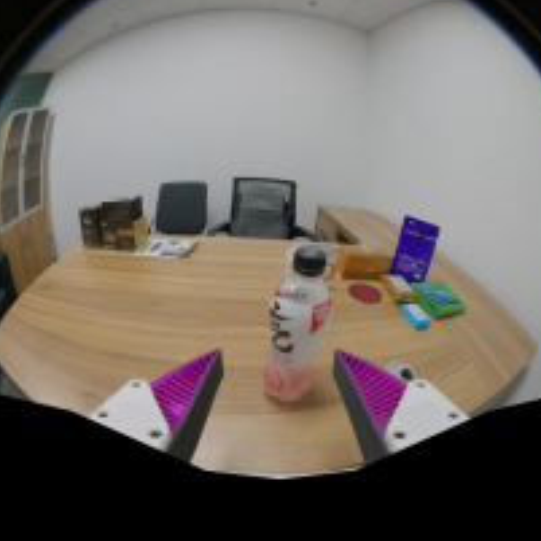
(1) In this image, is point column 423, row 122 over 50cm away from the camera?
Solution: yes
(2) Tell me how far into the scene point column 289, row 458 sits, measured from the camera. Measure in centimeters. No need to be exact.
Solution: 21cm
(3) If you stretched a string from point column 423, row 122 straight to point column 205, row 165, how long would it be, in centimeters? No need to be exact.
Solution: 157cm
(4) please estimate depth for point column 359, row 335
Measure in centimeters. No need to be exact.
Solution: 42cm
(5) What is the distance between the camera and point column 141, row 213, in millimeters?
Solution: 673mm
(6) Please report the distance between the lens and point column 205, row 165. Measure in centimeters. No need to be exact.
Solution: 166cm
